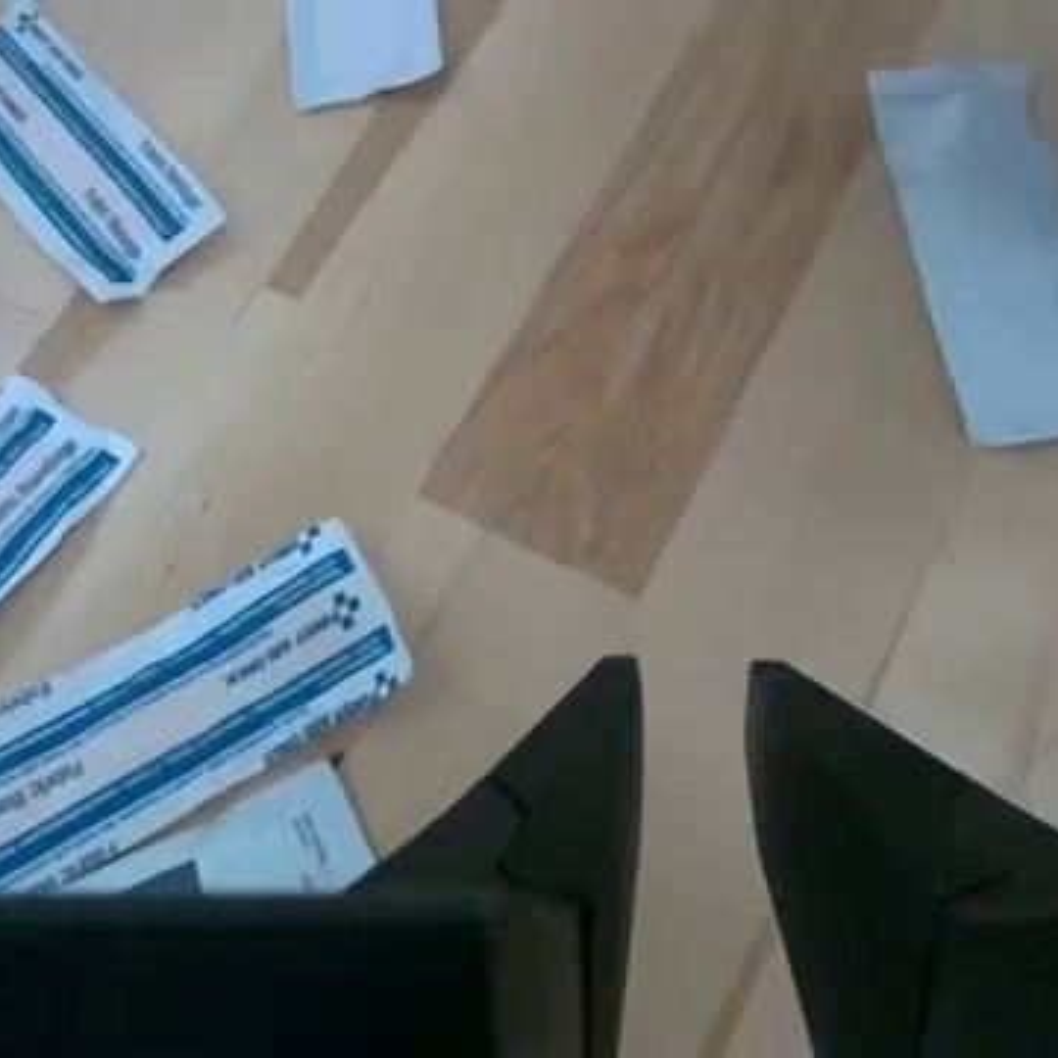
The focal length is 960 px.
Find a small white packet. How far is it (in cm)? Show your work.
Location: (95, 186)
Edge pixels: (9, 204), (118, 101)
Apparent size = √((118 − 9)² + (204 − 101)²) = 150 px
Real size ≈ 3.3 cm
Depth = focal length × real size / apparent size = 960 × 3.3 / 150 = 21.1 cm
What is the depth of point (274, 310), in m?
0.19
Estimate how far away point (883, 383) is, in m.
0.18
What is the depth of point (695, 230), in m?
0.19
